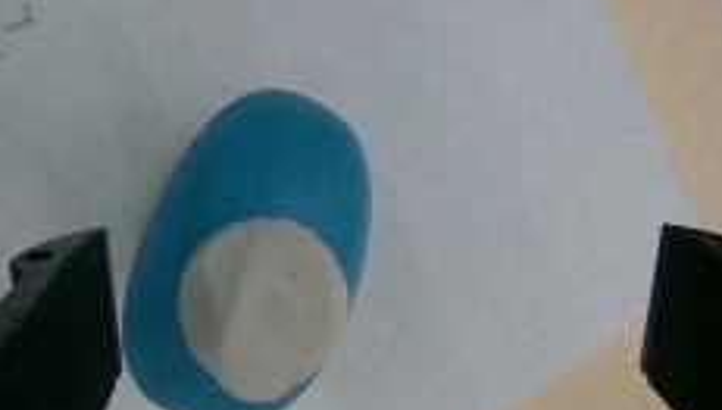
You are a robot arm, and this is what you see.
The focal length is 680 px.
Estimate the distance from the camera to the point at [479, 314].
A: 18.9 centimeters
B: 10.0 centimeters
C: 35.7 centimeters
C
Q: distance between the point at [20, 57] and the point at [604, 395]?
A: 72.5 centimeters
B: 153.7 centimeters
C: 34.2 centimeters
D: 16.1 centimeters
C
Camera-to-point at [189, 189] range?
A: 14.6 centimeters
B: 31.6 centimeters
A
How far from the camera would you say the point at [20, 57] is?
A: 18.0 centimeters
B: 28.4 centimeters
B
